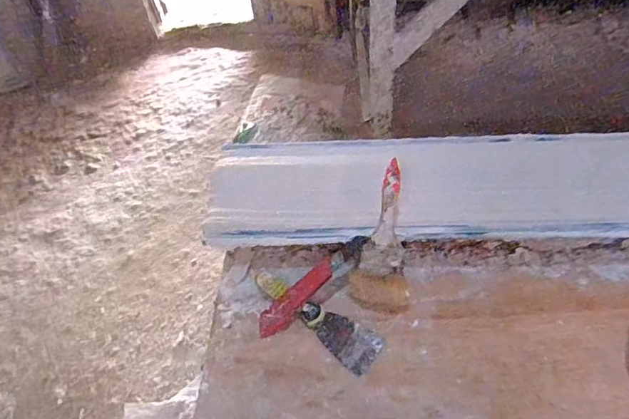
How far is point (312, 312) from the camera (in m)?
0.639
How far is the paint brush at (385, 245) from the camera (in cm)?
65.2
